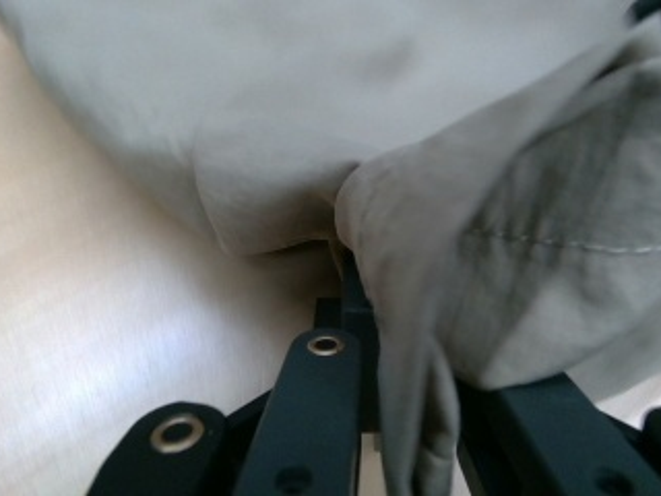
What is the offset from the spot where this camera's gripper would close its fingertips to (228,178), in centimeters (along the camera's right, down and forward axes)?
(-4.1, -2.7, 1.1)

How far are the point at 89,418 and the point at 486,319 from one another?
110 millimetres

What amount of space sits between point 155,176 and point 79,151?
41 mm

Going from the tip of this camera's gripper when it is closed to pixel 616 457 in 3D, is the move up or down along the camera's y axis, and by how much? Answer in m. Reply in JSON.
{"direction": "down", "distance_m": 0.017}

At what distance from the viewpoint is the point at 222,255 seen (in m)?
0.149

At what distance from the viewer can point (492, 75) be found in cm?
19.5

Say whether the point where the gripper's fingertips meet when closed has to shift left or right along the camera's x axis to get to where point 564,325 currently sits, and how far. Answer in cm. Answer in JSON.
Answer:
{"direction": "right", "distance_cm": 2.3}

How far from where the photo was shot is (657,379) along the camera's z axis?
120 millimetres

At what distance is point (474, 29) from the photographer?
0.207 meters

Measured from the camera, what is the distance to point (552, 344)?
6.8 cm

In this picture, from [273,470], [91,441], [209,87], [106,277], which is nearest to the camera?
[273,470]

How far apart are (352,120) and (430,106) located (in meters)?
0.035

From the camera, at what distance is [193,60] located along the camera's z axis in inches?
7.23

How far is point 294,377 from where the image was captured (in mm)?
68

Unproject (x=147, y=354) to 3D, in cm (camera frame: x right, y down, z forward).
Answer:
(-5.3, 3.1, 13.2)

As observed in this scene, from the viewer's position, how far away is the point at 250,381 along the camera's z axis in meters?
0.130

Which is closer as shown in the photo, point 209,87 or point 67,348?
point 67,348

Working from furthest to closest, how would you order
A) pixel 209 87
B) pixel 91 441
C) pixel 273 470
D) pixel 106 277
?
pixel 209 87
pixel 106 277
pixel 91 441
pixel 273 470

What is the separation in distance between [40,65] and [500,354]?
18.9 centimetres

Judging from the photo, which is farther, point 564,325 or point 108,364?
point 108,364

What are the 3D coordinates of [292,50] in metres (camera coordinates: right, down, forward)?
(-0.016, -0.085, 0.193)

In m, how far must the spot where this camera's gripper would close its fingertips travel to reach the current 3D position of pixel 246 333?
0.049

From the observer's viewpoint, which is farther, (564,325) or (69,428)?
(69,428)

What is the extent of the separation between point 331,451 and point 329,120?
0.144m

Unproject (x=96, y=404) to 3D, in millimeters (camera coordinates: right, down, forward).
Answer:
(-65, 43, 125)

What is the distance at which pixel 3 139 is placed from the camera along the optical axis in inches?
6.61

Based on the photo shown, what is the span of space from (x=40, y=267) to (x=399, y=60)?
15.9cm
